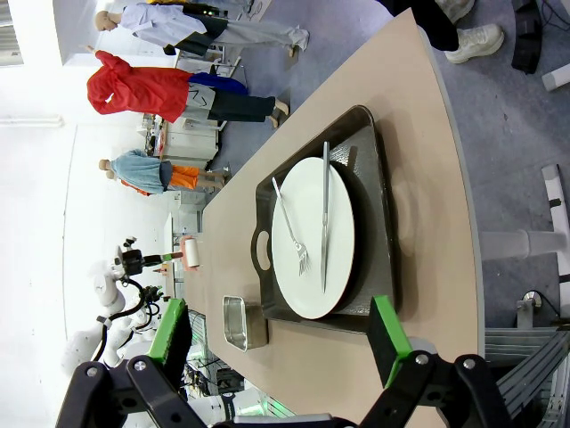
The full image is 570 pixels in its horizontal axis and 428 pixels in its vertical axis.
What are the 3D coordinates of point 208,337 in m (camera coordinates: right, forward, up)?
(-0.312, 1.223, -0.474)

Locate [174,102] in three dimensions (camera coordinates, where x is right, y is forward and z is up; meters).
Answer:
(-0.782, 2.066, 0.819)

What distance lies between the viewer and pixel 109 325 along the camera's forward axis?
39.91 inches

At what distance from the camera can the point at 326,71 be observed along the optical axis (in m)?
1.987

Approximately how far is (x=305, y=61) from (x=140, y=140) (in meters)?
3.653

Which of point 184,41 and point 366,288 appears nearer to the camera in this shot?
point 366,288

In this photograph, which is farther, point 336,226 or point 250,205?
point 250,205

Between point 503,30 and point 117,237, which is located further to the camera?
point 117,237

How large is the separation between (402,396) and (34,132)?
5835 mm

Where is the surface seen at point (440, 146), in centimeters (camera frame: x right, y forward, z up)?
(16.7, 31.5, 7.9)

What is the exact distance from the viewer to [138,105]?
196.4 centimetres

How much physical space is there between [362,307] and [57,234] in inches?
196.57

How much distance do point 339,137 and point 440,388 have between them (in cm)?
42.0

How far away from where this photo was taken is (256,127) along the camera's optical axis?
9.822ft

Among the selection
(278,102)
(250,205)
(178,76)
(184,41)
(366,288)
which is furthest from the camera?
(278,102)

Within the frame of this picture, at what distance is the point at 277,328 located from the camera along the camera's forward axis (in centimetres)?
65.9

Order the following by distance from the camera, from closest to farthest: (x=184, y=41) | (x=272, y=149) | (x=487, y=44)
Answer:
(x=272, y=149)
(x=487, y=44)
(x=184, y=41)

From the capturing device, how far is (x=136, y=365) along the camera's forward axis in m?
0.085

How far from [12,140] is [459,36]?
228.47 inches

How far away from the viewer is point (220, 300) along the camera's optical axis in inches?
42.36

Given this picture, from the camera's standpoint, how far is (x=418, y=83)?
1.117 feet

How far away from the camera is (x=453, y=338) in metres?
0.284

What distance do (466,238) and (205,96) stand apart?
222.0 centimetres
